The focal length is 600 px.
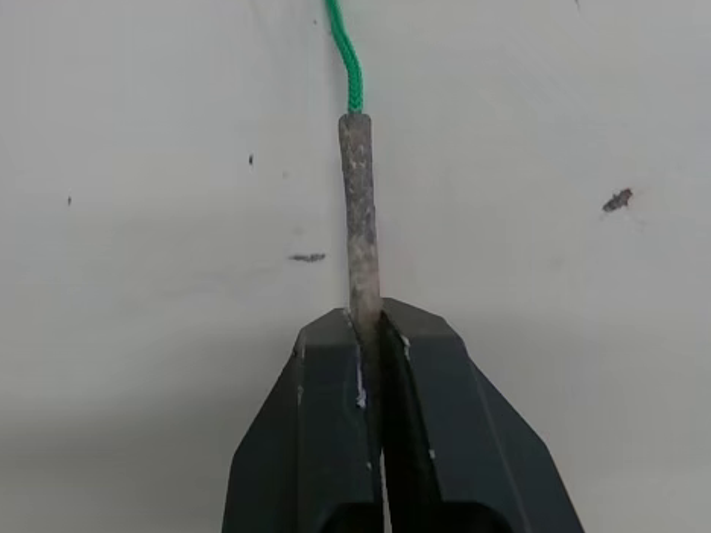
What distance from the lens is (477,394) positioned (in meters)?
0.071

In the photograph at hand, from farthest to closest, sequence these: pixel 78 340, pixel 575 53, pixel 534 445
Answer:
pixel 575 53 → pixel 78 340 → pixel 534 445

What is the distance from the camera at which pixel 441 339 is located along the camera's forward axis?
0.261 ft

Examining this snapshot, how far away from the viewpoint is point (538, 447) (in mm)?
69

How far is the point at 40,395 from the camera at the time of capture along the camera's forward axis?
0.302 feet

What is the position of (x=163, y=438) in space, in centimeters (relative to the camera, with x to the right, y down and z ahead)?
(-3.1, 2.8, 9.3)

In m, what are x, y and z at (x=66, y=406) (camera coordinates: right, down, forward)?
(-0.047, 0.023, 0.092)

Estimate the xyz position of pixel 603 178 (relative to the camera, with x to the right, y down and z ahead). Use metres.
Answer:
(0.048, -0.017, 0.120)

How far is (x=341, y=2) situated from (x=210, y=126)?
0.120ft

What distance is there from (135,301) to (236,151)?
3.2cm

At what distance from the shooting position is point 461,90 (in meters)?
0.117

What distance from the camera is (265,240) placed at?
10.4cm

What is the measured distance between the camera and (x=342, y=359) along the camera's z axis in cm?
7.6

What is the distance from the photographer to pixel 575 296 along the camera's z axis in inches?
4.40

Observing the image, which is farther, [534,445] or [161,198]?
[161,198]

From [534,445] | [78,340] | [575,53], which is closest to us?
[534,445]

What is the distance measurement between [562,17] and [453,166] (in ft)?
0.143

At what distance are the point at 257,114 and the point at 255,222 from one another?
0.068 ft

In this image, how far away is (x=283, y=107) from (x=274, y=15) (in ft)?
0.064

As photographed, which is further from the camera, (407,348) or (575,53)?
(575,53)

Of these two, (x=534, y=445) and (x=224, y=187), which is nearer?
(x=534, y=445)

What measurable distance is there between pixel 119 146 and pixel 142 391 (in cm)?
4.4

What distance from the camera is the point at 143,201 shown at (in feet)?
0.337
